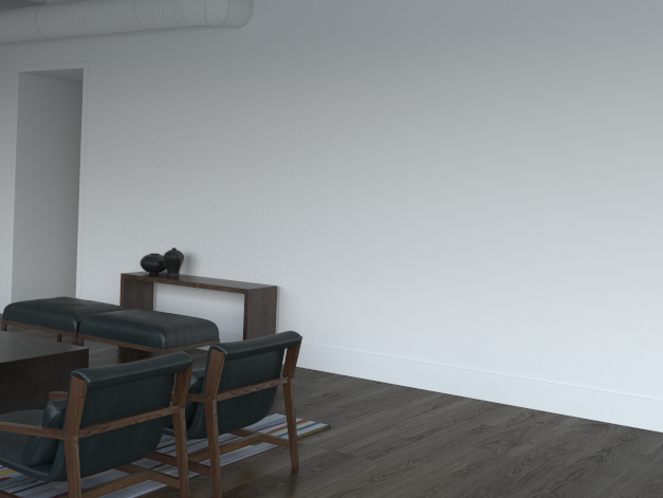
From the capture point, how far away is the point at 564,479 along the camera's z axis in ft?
16.1

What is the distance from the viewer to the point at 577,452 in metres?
5.43

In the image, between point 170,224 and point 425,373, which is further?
point 170,224

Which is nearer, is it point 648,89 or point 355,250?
point 648,89

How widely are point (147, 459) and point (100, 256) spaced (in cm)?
407

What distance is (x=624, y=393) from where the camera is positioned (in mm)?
6094

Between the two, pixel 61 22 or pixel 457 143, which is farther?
pixel 61 22

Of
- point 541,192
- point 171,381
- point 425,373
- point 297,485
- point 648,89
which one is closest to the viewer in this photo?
point 171,381

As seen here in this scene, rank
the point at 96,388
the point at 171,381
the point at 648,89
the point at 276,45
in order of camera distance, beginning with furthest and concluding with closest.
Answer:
1. the point at 276,45
2. the point at 648,89
3. the point at 171,381
4. the point at 96,388

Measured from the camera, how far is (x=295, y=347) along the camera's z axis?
482cm

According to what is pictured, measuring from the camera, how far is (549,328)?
20.8 ft

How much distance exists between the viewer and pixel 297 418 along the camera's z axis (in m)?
5.80

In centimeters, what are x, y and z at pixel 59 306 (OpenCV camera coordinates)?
(-201, 42, 684)

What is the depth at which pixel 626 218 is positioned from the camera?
6.03 metres

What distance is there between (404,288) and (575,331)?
1259 mm

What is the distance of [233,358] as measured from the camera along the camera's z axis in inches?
171

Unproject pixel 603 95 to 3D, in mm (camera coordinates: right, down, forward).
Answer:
(1729, -981, 6066)

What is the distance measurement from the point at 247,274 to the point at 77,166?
3.21 m

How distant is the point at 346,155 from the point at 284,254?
95 cm

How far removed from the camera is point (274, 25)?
741 cm

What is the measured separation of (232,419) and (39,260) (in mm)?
5628

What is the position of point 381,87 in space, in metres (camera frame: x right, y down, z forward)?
(0.37, -1.20, 6.92)

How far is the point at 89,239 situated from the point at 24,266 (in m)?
1.18
